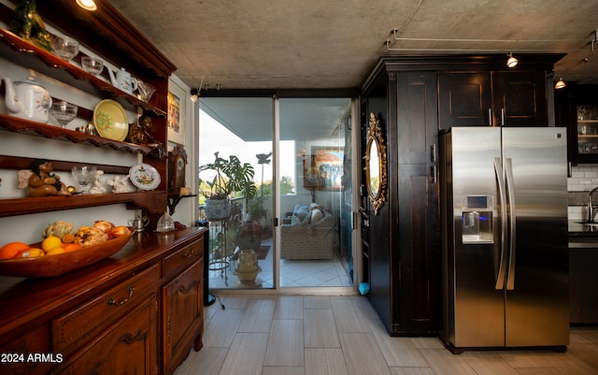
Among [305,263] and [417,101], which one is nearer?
[417,101]

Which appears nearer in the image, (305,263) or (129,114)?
(129,114)

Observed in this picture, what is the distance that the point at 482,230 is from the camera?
2.12 metres

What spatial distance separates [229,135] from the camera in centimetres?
332

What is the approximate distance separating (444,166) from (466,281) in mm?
1010

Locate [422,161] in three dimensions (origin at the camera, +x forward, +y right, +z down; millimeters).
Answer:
(2324, 1180, -249)

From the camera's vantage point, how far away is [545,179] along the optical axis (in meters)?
2.07

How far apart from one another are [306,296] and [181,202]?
1.96 meters

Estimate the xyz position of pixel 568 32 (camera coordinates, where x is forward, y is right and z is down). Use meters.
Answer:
(2.05, 2.26, -1.30)

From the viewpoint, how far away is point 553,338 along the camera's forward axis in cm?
205

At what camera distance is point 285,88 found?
3.16 m

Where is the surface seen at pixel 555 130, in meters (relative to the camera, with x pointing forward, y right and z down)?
(2.07, 2.18, -0.48)

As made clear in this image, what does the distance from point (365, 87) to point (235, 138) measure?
1796 millimetres

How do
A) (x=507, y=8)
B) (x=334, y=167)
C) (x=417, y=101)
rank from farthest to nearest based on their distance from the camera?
1. (x=334, y=167)
2. (x=417, y=101)
3. (x=507, y=8)

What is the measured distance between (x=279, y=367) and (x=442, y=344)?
4.81ft

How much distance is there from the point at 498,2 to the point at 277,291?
3.49 meters

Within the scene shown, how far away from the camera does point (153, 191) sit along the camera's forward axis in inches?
79.0

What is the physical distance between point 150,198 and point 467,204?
2.62m

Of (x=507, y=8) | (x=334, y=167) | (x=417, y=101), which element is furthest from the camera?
(x=334, y=167)

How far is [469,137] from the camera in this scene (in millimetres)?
2078

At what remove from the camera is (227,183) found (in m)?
3.32

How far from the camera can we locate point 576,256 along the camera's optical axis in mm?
2400
